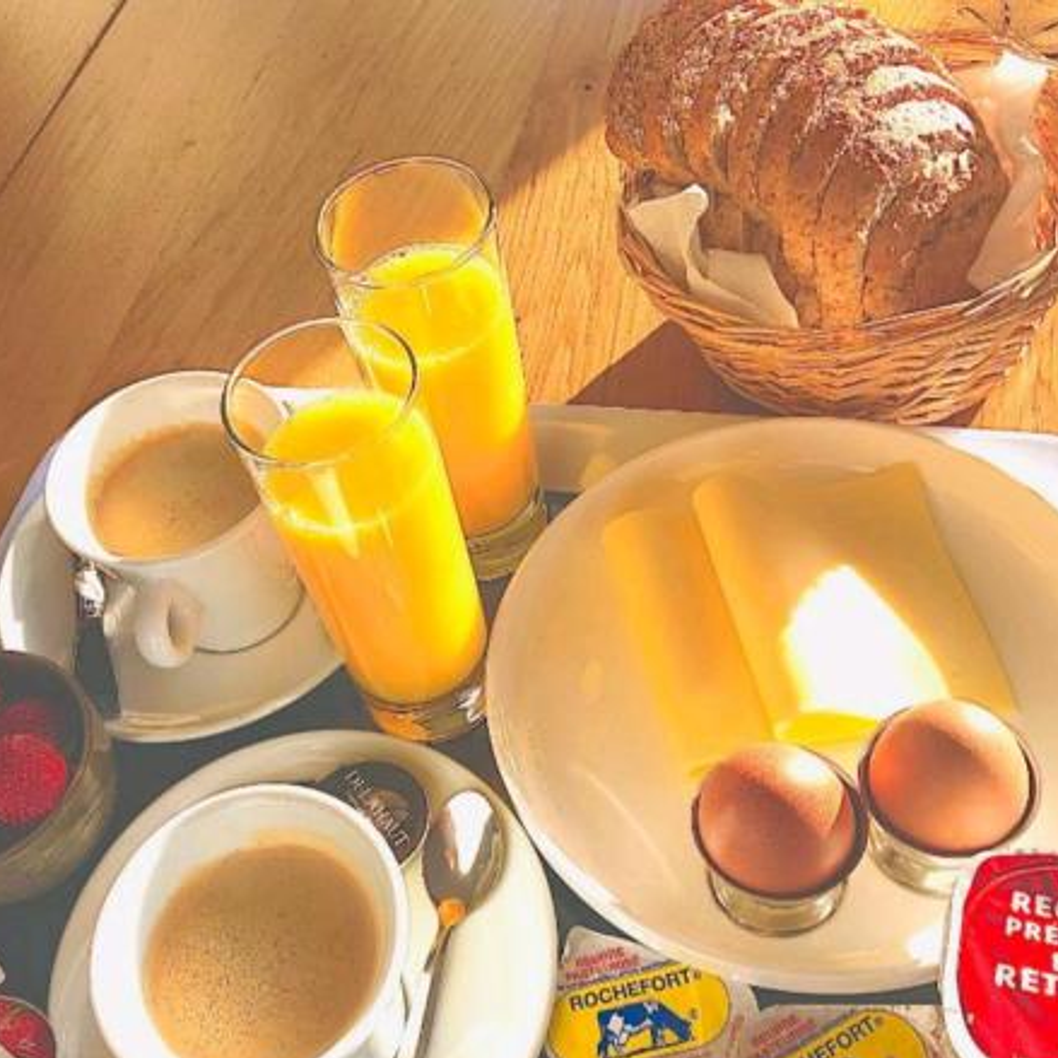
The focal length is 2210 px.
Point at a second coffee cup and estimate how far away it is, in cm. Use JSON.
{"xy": [172, 519], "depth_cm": 71.0}
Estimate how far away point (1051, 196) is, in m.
0.710
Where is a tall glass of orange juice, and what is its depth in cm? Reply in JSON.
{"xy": [447, 326], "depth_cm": 67.5}
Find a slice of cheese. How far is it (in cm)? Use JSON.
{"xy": [844, 601], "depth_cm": 66.0}
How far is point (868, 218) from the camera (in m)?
0.677
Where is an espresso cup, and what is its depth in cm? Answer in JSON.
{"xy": [172, 873], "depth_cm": 61.5}
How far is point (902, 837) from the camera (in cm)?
59.6
